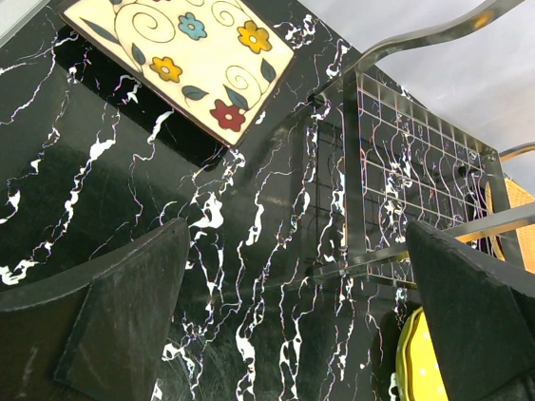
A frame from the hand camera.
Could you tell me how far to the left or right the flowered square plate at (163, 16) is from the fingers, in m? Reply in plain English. The lateral move that lines the hand up with the flowered square plate at (163, 16) is 0.161 m to the left.
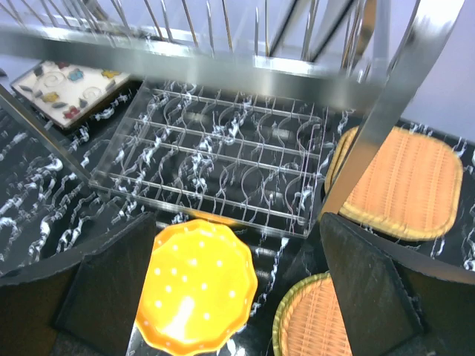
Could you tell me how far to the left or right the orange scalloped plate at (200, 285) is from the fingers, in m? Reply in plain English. The lateral move that lines the hand up with the orange scalloped plate at (200, 285) is 0.058 m to the left.
